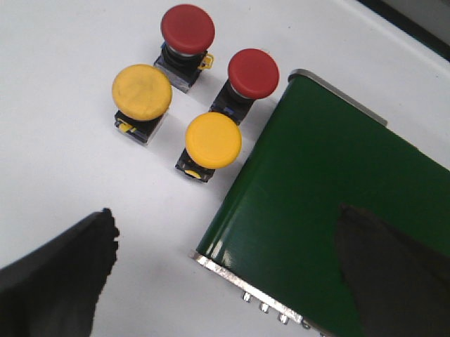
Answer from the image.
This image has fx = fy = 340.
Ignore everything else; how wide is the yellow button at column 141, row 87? 3.7 centimetres.
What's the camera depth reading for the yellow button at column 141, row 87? 22.3 centimetres.
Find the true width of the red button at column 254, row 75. 3.7 centimetres.
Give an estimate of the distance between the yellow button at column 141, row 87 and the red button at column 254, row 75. 7.8 centimetres.
